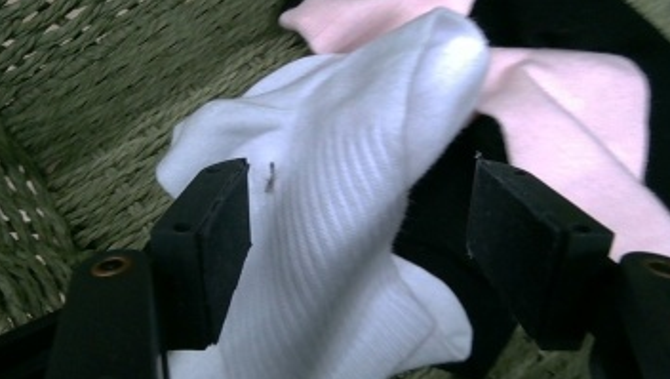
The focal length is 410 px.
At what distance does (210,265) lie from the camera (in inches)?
3.11

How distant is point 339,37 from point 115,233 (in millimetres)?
125

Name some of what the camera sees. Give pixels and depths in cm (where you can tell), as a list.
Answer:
- white sock (339, 210)
- pink sock (585, 105): 15.5 cm

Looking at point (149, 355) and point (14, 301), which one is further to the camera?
point (14, 301)

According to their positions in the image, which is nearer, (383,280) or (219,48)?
(383,280)

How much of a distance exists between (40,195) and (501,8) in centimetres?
20.3

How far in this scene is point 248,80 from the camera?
18.4 centimetres

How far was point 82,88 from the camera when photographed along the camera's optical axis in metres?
0.18

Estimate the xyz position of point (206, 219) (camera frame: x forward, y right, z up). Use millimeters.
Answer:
(78, -24, -6)

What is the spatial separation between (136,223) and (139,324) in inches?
5.19

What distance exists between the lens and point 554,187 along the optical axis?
0.14m

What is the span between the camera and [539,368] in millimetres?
178

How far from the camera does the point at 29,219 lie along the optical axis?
15.2cm

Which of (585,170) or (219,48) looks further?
(219,48)

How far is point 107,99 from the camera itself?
181 millimetres

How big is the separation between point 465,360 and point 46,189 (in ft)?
0.62

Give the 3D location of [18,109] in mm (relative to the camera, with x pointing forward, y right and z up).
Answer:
(177, -137, 35)

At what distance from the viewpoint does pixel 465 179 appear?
0.17m
